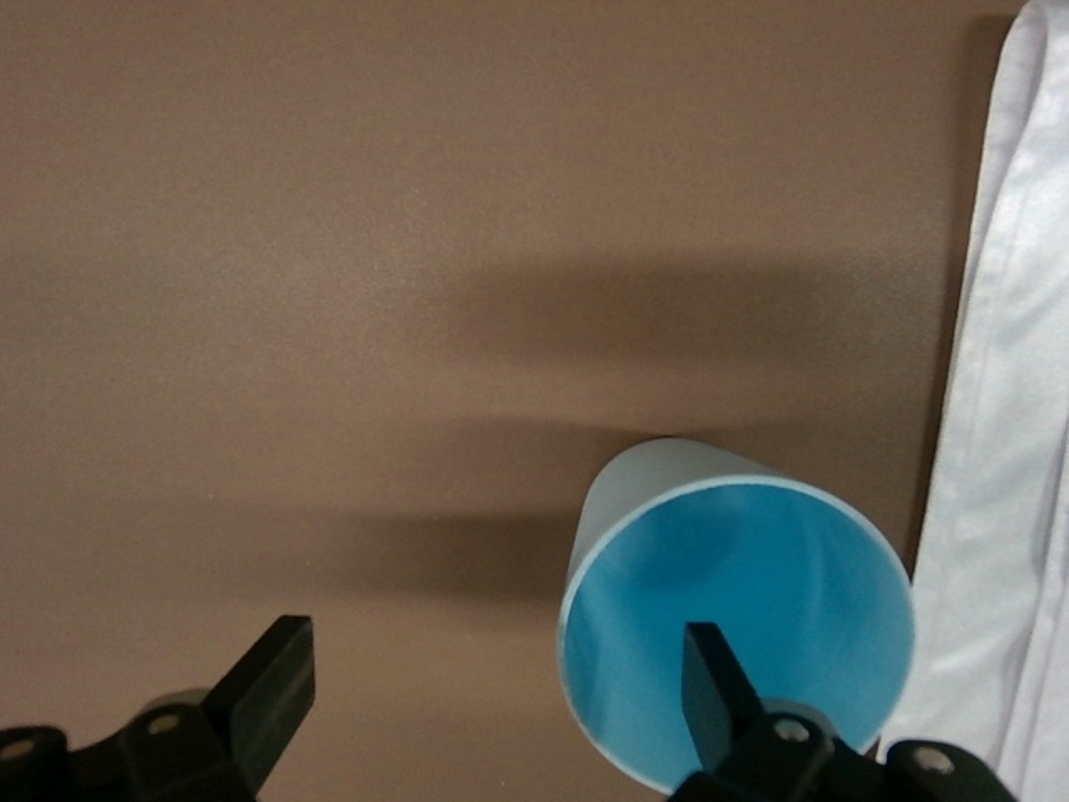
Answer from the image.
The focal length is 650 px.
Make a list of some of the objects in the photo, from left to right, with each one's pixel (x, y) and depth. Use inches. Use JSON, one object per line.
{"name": "white and blue cup", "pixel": [812, 600], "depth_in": 7.0}
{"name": "white cloth", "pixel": [989, 677], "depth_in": 8.8}

